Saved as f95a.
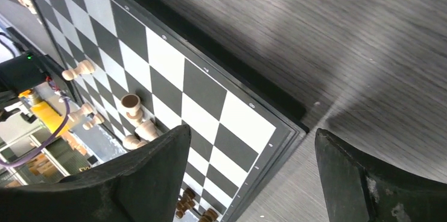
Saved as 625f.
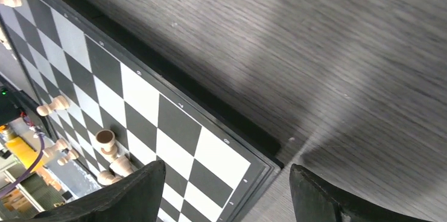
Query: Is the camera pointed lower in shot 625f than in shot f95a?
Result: no
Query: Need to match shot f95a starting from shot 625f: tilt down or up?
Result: down
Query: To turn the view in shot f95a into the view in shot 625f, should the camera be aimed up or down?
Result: up
